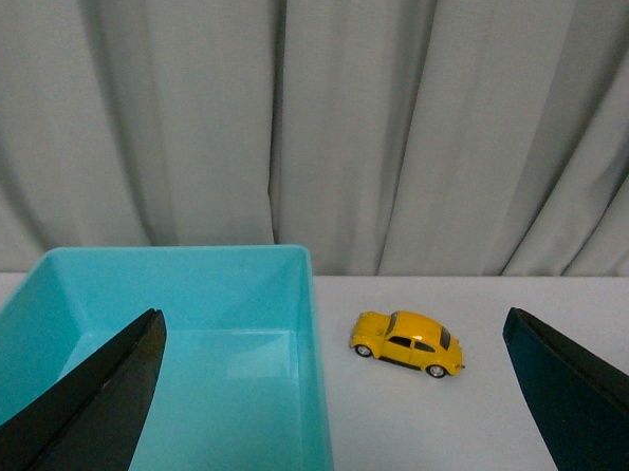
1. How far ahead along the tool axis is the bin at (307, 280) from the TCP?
8.3in.
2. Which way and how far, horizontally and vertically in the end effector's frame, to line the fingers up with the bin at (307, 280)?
0.2in right; 6.0in down.
